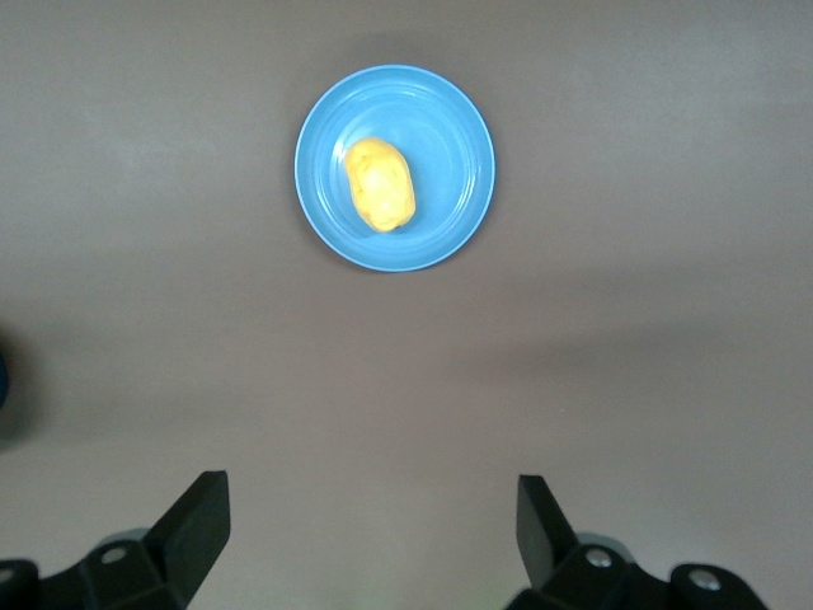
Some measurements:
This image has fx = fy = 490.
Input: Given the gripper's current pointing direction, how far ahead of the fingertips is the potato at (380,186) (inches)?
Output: around 12.4 in
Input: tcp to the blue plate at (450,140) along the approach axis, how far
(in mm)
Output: around 358 mm
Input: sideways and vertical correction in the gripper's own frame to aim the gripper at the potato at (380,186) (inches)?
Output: left 0.5 in; up 5.4 in
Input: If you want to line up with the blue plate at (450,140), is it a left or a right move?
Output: right
